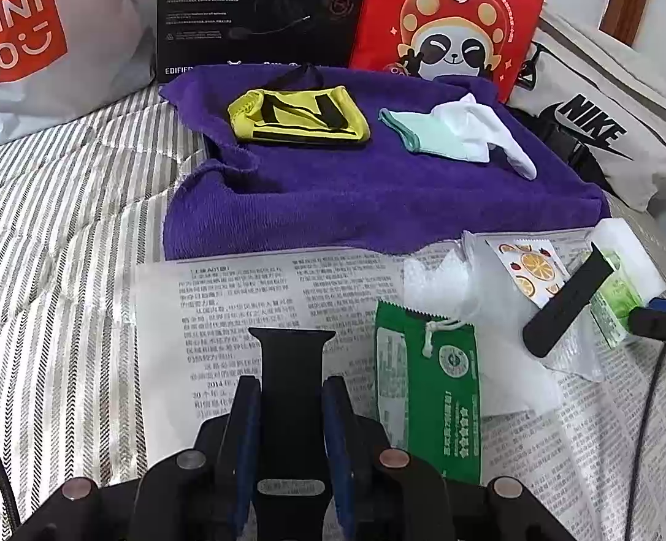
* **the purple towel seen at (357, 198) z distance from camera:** 7.3in
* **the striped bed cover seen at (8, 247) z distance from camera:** 6.4in
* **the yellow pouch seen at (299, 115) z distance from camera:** 11.1in
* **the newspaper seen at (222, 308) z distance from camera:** 6.4in
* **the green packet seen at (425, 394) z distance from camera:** 5.8in
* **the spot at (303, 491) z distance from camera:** 3.8in
